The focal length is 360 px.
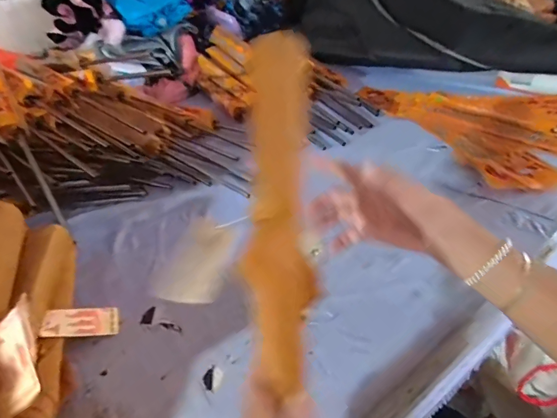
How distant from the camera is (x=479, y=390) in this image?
679 millimetres

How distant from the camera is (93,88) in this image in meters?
0.72

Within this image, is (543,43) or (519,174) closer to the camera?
(519,174)

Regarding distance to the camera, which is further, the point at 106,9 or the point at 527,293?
the point at 106,9

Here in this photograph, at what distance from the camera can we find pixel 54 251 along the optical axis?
0.42m

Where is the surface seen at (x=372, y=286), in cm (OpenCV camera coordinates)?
(10.8, 8.9, 40.6)

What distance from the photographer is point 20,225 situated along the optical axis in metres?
0.40

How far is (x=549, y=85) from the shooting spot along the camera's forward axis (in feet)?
2.31

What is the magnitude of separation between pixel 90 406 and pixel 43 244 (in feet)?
0.62

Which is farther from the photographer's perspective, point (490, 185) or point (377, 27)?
point (377, 27)

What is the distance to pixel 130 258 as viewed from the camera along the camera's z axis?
498 mm

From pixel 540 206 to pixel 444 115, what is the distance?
11.77 inches

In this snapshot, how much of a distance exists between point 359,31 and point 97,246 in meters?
0.87

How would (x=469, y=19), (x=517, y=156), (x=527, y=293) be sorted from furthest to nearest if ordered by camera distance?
(x=469, y=19), (x=517, y=156), (x=527, y=293)

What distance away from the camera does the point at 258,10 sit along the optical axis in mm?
1123

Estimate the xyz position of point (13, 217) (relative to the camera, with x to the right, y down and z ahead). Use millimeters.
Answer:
(-300, 10, 403)

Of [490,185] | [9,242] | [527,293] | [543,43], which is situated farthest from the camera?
[543,43]

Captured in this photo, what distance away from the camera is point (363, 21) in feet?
3.17

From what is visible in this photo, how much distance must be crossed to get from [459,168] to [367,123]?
0.22m

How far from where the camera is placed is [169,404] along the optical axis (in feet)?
1.08

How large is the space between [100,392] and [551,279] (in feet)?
1.40

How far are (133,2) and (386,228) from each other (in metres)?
1.04

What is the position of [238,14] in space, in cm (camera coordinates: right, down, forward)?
(-12.9, -62.6, 114.6)
